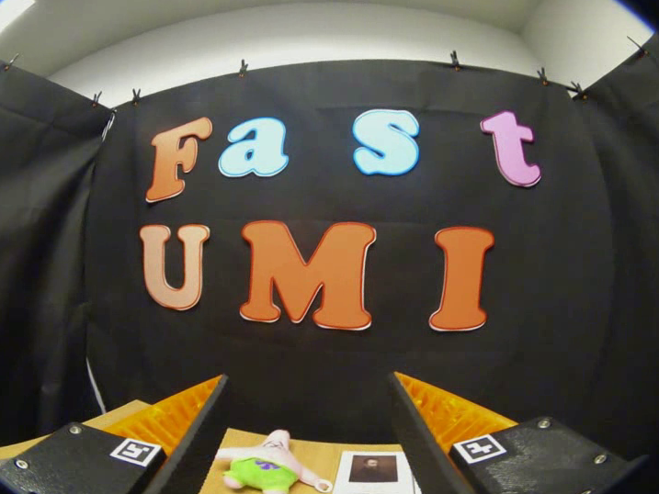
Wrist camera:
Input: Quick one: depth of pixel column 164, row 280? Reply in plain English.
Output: About 91.5cm from the camera.
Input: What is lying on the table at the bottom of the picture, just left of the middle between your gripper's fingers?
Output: A pink and green plush toy
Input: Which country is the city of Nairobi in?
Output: Kenya
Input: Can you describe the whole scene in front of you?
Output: Colourful cut-out letters are fixed to a black cloth backdrop that is clipped up along its top edge. Below it is a light wooden surface with a soft toy and a card bearing a dark picture. Two gripper fingers with orange parts and black-and-white markers reach in from the bottom corners.
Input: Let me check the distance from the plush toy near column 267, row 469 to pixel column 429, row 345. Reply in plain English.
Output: It's about 54.3cm.
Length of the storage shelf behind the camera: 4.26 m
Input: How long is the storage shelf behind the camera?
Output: 4.26 m
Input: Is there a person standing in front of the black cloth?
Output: No, nobody is there.
